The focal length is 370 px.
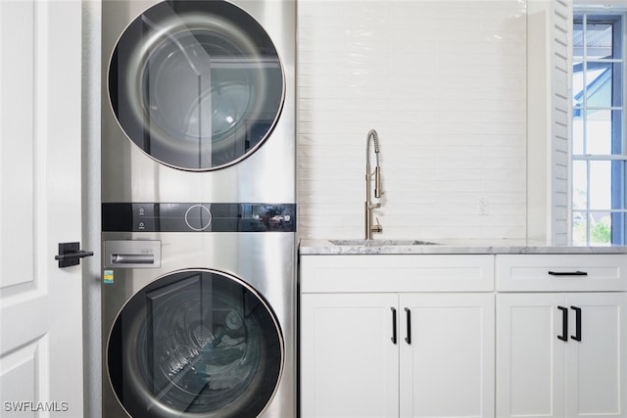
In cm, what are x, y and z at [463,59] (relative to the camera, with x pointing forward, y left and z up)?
(218, -90, 89)

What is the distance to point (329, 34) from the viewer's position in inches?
83.8

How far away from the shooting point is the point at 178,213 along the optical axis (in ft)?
4.46

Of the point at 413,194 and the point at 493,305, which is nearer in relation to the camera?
the point at 493,305

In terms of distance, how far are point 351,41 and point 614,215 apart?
2.08 metres

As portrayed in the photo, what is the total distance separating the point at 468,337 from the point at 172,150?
4.66 feet

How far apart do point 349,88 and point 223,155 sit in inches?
42.4

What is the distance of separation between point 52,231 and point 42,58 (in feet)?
1.65

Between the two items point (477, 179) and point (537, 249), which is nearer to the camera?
point (537, 249)

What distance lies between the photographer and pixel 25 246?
995mm

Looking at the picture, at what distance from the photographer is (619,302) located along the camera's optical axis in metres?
1.60

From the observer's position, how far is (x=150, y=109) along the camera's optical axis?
1349mm

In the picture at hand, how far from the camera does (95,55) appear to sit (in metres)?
1.45

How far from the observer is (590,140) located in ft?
7.87

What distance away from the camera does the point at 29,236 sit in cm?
101

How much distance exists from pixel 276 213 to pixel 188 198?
333 mm

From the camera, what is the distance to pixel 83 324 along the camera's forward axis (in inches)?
55.4

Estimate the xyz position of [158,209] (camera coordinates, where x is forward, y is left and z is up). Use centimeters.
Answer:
(136, 58, 0)

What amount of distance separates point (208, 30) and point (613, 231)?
2724 millimetres

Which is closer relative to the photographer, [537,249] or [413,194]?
[537,249]

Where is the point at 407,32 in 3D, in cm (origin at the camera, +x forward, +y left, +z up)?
(216, -55, 104)
